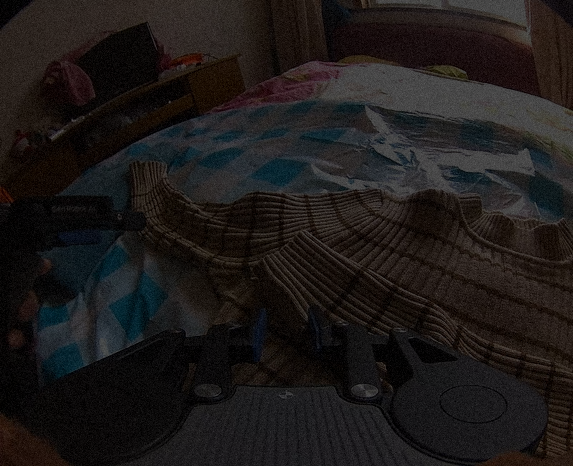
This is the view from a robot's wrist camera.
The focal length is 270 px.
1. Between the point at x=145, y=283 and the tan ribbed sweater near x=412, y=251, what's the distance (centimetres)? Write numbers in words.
twenty-four centimetres
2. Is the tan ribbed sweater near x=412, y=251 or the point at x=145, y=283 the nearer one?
the tan ribbed sweater near x=412, y=251
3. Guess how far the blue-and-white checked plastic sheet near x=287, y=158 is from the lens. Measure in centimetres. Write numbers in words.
thirty-four centimetres
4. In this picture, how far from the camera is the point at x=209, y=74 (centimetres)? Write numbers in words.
one hundred thirteen centimetres
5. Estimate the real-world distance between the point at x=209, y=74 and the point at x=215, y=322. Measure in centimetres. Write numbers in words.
one hundred thirty-nine centimetres
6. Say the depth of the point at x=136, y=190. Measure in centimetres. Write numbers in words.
thirty-six centimetres
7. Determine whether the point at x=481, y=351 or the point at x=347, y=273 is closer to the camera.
the point at x=481, y=351
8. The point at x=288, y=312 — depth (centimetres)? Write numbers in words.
seventeen centimetres
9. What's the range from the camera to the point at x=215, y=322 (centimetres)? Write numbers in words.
eighteen centimetres
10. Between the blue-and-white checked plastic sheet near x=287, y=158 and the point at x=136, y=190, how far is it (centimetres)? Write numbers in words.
twenty-three centimetres
